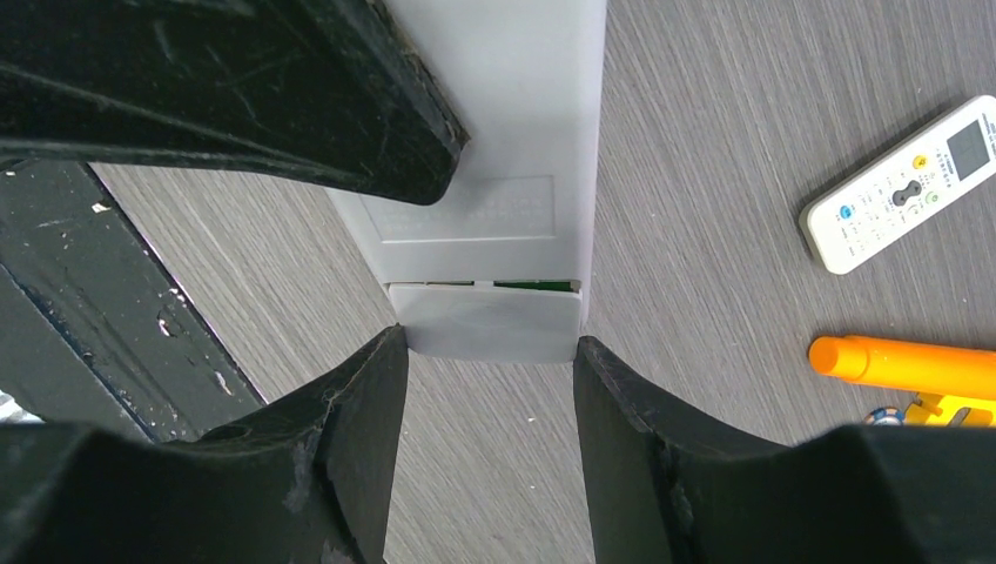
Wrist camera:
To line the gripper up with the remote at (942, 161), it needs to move 26.6 centimeters to the right.
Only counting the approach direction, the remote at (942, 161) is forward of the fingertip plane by 16.6 centimeters.
